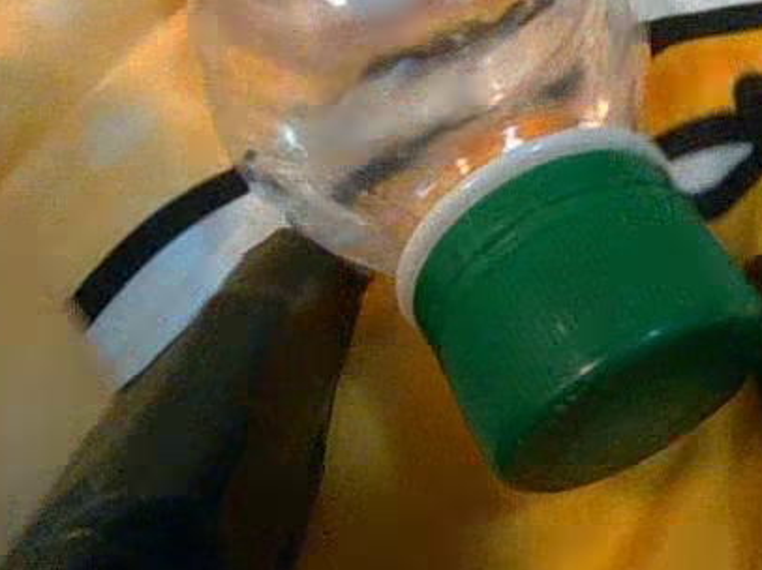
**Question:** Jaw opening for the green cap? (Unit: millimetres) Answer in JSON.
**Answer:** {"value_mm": 29}

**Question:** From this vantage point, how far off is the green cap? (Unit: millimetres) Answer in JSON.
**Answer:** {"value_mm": 66}

